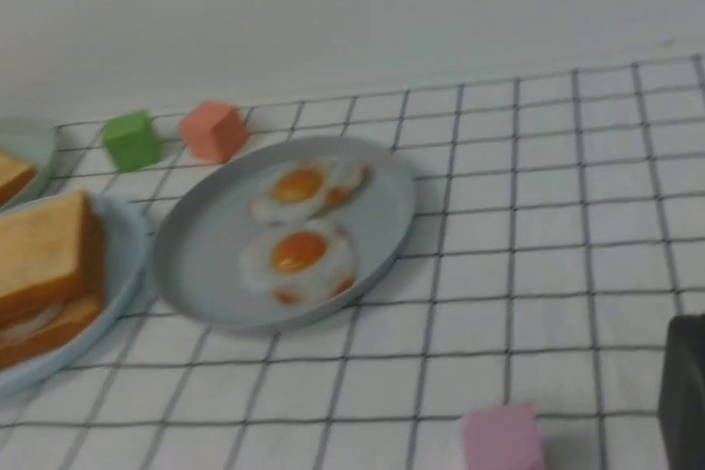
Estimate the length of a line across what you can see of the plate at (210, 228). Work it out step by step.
Actual size ≈ 18.7 cm
Opposite edges: (157, 288), (413, 183)
Size in the image = √((413 - 157)² + (288 - 183)²) = 277 px
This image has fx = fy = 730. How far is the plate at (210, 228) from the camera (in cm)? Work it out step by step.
Distance = focal length · actual size / size in the image = 730 · 18.7 / 277 = 49.3 cm
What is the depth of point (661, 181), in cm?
49.7
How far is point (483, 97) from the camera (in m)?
0.613
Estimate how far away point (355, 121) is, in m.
0.621
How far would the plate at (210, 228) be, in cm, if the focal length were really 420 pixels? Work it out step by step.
Distance = focal length · actual size / size in the image = 420 · 18.7 / 277 = 28.4 cm
